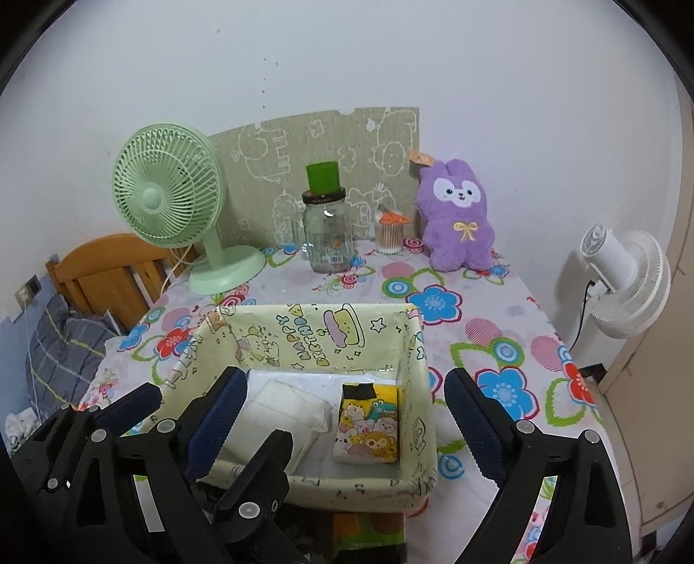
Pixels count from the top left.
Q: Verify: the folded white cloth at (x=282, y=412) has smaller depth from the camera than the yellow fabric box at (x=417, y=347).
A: No.
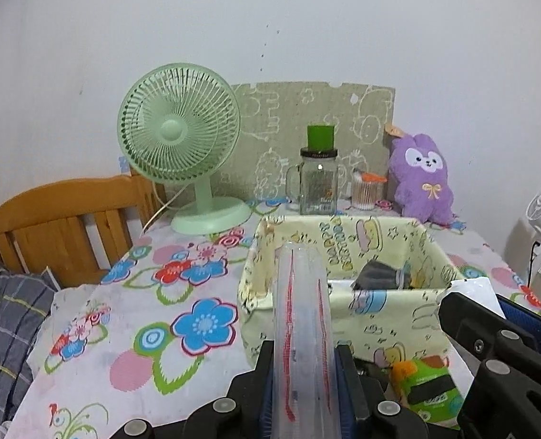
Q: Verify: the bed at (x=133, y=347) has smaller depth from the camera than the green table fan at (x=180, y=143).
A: Yes.
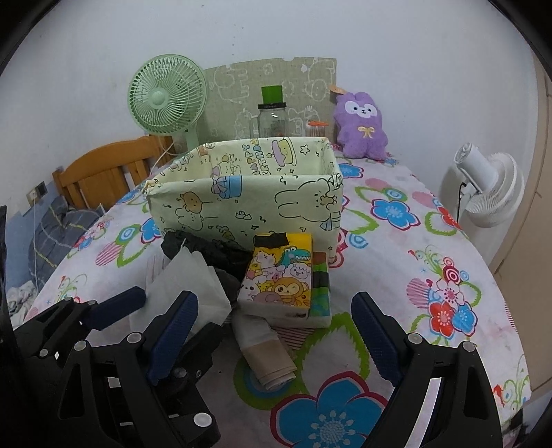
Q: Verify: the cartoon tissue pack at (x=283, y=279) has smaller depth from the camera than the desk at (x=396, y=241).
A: Yes.
